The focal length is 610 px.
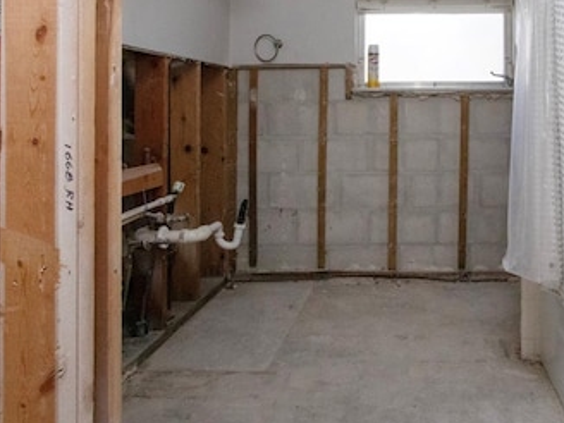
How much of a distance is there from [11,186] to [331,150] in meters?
3.42

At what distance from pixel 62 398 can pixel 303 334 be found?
7.54ft

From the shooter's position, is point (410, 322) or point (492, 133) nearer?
point (410, 322)

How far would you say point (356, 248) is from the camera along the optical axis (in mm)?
4352

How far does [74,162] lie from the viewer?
3.31ft

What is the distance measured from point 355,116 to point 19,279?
11.3 ft

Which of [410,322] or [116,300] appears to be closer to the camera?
[116,300]

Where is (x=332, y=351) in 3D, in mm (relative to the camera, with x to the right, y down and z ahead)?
(253, 677, 2989)

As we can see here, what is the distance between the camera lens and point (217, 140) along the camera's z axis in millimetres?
4160

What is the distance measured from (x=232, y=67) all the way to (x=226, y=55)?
98mm

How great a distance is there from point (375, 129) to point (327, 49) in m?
0.67

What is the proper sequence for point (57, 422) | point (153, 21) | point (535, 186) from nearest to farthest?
point (57, 422) < point (535, 186) < point (153, 21)

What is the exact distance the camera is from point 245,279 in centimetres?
437

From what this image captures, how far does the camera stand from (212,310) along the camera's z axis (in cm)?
371

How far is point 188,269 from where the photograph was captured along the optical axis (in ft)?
12.3

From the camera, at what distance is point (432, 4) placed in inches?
164

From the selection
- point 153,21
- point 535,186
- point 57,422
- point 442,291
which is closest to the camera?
point 57,422

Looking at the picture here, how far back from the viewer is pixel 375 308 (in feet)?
12.0

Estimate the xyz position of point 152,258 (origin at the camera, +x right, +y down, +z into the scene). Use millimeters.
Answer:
(-654, 237, 3199)

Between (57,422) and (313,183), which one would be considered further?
(313,183)

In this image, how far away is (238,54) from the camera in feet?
14.3

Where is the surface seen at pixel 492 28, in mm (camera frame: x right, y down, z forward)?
(1489, -1292, 4142)

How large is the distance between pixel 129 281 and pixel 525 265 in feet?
6.34
